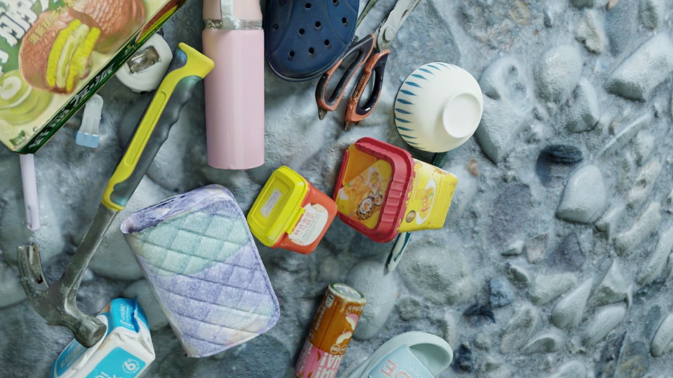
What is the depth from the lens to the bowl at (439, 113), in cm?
69.0
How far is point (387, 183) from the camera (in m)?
0.63
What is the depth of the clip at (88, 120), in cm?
56.9
